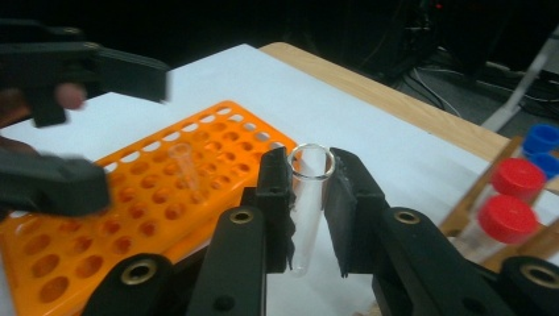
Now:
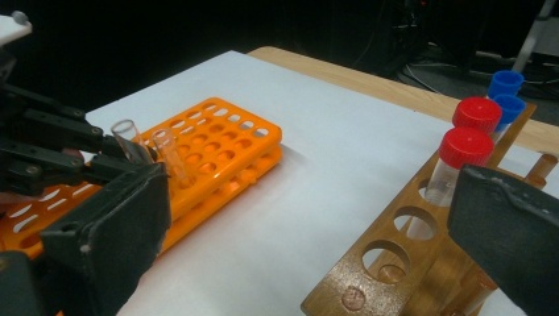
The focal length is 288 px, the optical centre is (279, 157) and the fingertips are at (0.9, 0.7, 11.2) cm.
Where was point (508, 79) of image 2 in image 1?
[549, 135]
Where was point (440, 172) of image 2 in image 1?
[472, 230]
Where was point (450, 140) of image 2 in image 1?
[491, 208]
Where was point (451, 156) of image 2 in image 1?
[491, 224]
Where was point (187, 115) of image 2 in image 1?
[200, 117]
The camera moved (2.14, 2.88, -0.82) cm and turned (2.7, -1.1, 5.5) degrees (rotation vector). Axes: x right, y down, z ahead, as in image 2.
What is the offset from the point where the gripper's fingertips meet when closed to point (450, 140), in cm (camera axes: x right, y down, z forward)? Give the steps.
Match in image 1: (491, 208)
Lens distortion: small
With the camera's turn undone = (491, 208) rotated by (-2.7, 1.1, -5.5) degrees = (506, 202)
Parallax in y = 202 − 140 = 62 px
Pixels from centre = 202 − 157 = 45 px
Depth = (focal length × move down − pixels from centre × move ahead) / parallax = (288 × 2.88 − 45 × (-0.82)) / 62 = (829.44 − (-36.9)) / 62 = 866.34 / 62 = 14.0 cm
Right of the camera = (x − centre x) × depth / focal length = (450 − 279) × 14.0 / 288 = 8.3 cm
Down from the camera = (y − centre y) × depth / focal length = (140 − 157) × 14.0 / 288 = -0.8 cm
Offset = (right, down, depth) − fingertips = (8.3, -0.8, 14.0) − (0.9, 0.7, 11.2) = (7.4, -1.5, 2.8) cm
Would the fingertips close on that exact spot? no
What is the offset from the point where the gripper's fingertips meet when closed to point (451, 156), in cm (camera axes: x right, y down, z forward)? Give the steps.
Match in image 1: (491, 224)
Lens distortion: small
With the camera's turn undone = (491, 224) rotated by (-2.7, 1.1, -5.5) degrees = (508, 218)
Parallax in y = 218 − 156 = 62 px
Pixels from centre = 218 − 157 = 61 px
Depth = (focal length × move down − pixels from centre × move ahead) / parallax = (288 × 2.88 − 61 × (-0.82)) / 62 = (829.44 − (-50.02)) / 62 = 879.46 / 62 = 14.2 cm
Right of the camera = (x − centre x) × depth / focal length = (451 − 279) × 14.2 / 288 = 8.5 cm
Down from the camera = (y − centre y) × depth / focal length = (156 − 157) × 14.2 / 288 = 0.0 cm
Offset = (right, down, depth) − fingertips = (8.5, 0.0, 14.2) − (0.9, 0.7, 11.2) = (7.6, -0.7, 3.0) cm
Would the fingertips close on that exact spot? no
